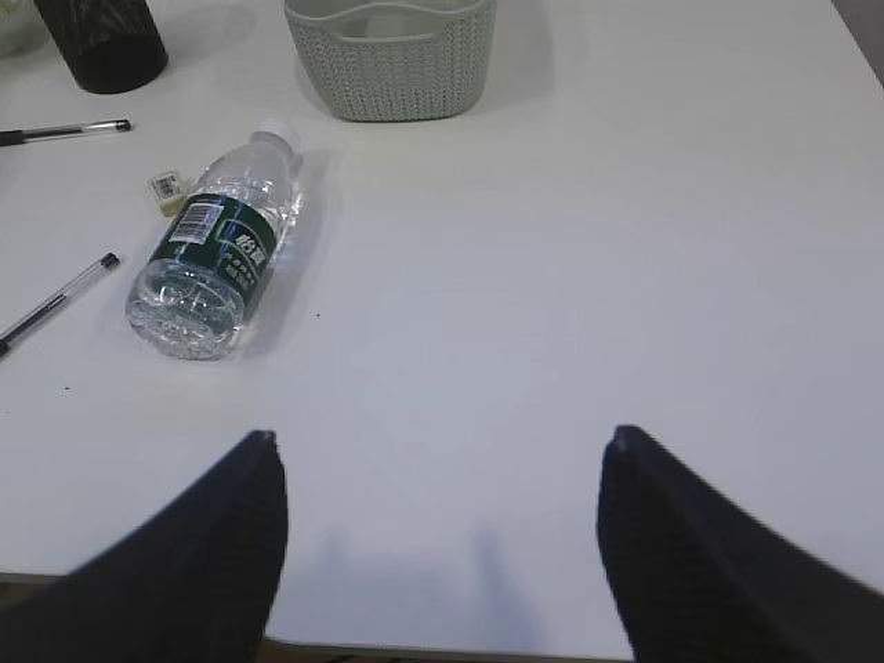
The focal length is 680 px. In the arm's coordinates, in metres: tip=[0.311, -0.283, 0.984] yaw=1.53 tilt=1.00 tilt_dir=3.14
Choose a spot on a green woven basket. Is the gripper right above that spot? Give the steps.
Green woven basket: pixel (390, 62)
Spot straight below the gripper: (462, 626)
Error right in the picture ≈ -0.038 m
Error up in the picture ≈ 0.358 m
Picture right, in the arm's axes = (cos(yaw), sin(yaw)) = (cos(1.53), sin(1.53)) = (0.041, 0.999)
Picture up, in the arm's axes = (-sin(yaw), cos(yaw)) = (-0.999, 0.041)
Move = error right * picture right + error up * picture up = -0.038 * (0.041, 0.999) + 0.358 * (-0.999, 0.041) = (-0.359, -0.023) m
New position = tip + move = (0.311, -0.283) + (-0.359, -0.023) = (-0.048, -0.306) m
Distance to move = sqrt((-0.359)^2 + (-0.023)^2) = 0.360 m
Lined up (within 0.02 m)? 0.360 >= 0.02, so no
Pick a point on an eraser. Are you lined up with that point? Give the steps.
Eraser: pixel (167, 188)
Spot straight below the gripper: (462, 626)
Error right in the picture ≈ -0.199 m
Error up in the picture ≈ 0.289 m
Picture right, in the arm's axes = (cos(yaw), sin(yaw)) = (cos(1.53), sin(1.53)) = (0.041, 0.999)
Picture up, in the arm's axes = (-sin(yaw), cos(yaw)) = (-0.999, 0.041)
Move = error right * picture right + error up * picture up = -0.199 * (0.041, 0.999) + 0.289 * (-0.999, 0.041) = (-0.297, -0.187) m
New position = tip + move = (0.311, -0.283) + (-0.297, -0.187) = (0.014, -0.470) m
Distance to move = sqrt((-0.297)^2 + (-0.187)^2) = 0.351 m
Lined up (within 0.02 m)? 0.351 >= 0.02, so no
